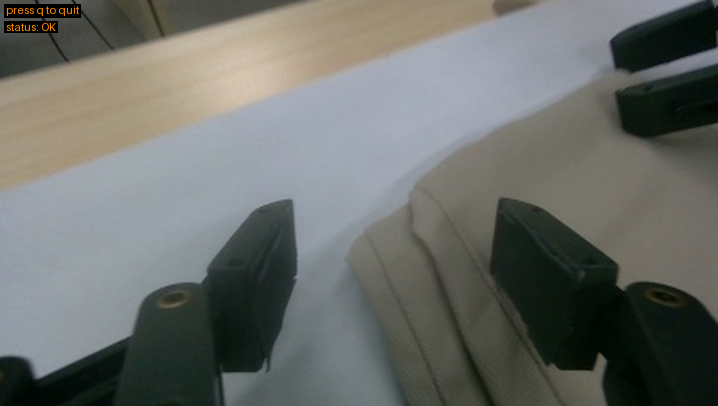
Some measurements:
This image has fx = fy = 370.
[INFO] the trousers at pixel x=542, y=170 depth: 14 cm
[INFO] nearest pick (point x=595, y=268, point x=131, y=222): point x=595, y=268
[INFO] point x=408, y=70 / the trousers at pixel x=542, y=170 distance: 9 cm
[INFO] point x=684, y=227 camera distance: 12 cm
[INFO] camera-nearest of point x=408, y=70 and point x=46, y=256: point x=46, y=256
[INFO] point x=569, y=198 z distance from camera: 13 cm
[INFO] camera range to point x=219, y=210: 13 cm
